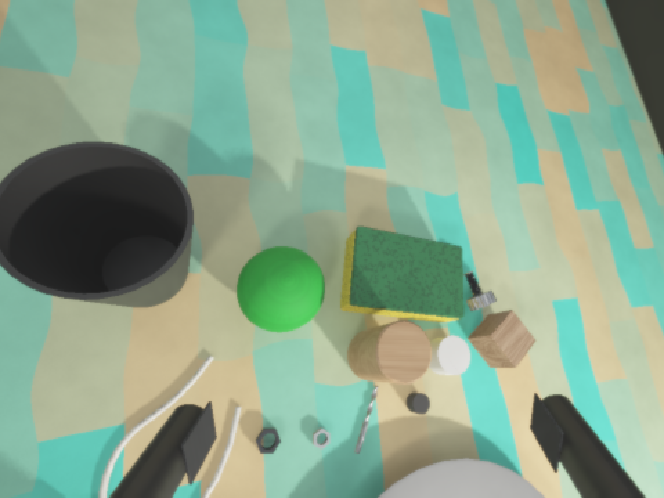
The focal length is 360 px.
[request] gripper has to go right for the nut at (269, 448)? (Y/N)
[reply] N
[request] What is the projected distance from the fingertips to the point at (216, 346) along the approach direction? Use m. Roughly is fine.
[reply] Approx. 0.16 metres
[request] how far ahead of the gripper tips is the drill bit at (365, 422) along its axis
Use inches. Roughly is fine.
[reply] Approx. 6 inches
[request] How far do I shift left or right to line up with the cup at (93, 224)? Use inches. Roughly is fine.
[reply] Left: 7 inches
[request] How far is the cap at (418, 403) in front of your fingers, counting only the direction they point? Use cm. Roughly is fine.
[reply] Approx. 17 centimetres
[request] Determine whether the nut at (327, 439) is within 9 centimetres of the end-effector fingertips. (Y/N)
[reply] N
